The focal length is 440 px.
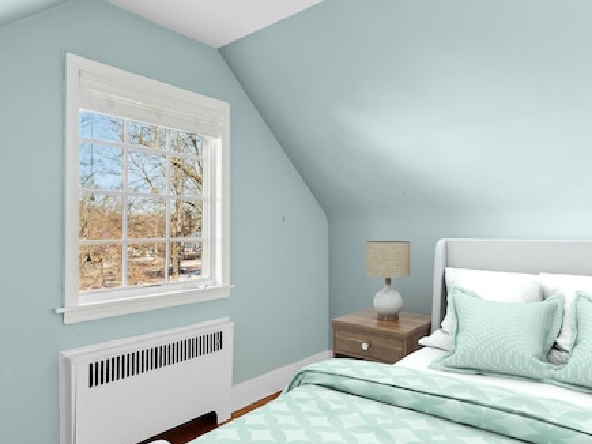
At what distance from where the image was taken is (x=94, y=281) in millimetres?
2469

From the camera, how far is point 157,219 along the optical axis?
2.72 meters

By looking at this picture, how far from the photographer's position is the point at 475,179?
2.66 metres

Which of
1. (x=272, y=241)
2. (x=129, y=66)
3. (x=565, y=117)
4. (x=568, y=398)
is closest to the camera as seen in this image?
(x=568, y=398)

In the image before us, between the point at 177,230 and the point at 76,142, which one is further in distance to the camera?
the point at 177,230

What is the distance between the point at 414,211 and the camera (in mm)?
3145

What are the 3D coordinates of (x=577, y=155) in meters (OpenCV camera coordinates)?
(1.50, -0.35, 2.23)

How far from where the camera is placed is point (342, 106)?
277 centimetres

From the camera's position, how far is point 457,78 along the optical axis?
2.23m

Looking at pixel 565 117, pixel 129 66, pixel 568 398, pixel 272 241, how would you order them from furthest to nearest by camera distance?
1. pixel 272 241
2. pixel 129 66
3. pixel 565 117
4. pixel 568 398

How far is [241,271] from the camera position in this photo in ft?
9.98

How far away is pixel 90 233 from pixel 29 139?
0.56 meters

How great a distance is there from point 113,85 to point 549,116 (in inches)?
89.1

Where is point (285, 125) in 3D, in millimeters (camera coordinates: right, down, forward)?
(-69, -683, 3163)

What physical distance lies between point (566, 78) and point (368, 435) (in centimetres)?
181

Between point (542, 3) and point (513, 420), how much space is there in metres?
1.65

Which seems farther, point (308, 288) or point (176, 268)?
point (308, 288)

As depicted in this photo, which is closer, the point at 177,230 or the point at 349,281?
the point at 177,230

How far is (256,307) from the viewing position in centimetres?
313

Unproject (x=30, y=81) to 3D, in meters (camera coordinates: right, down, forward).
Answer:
(-1.20, -0.64, 2.13)

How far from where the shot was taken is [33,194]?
7.01 feet

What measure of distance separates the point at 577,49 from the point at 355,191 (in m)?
1.74

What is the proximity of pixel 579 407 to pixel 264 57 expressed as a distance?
96.7 inches
